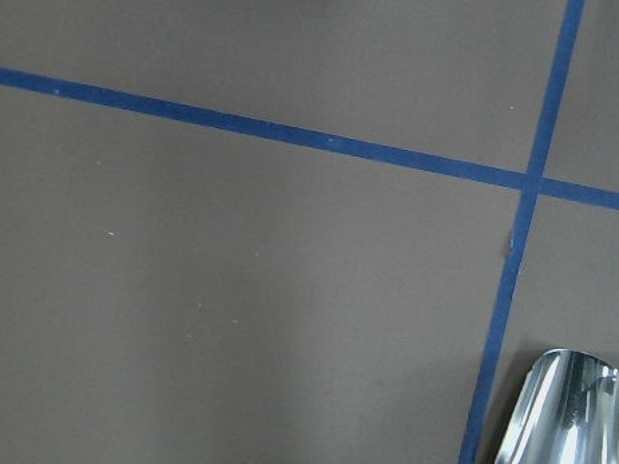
What distance is point (183,277) from the camera at (millimetres)? Answer in a sentence.
I'd say 381 mm.
How far does point (373,349) lie from the point of view of this shot (millimetres)? Tell me briefly.
376 mm, roughly.
In this image, is point (616,292) over 800 mm away from the camera?
Nope.
